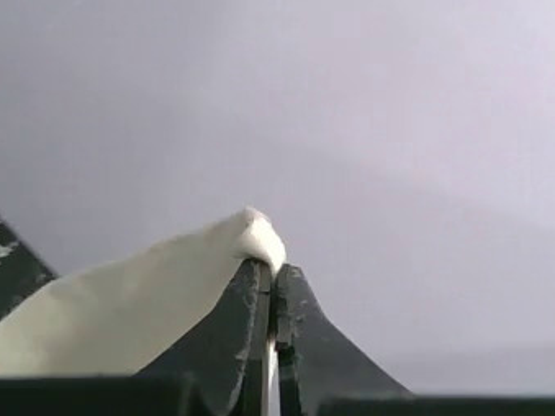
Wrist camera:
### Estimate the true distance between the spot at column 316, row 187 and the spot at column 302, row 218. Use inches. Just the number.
2.1

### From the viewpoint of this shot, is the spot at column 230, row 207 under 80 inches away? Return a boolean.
True

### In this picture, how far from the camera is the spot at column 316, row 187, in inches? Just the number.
32.8

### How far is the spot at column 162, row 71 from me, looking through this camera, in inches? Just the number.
29.5

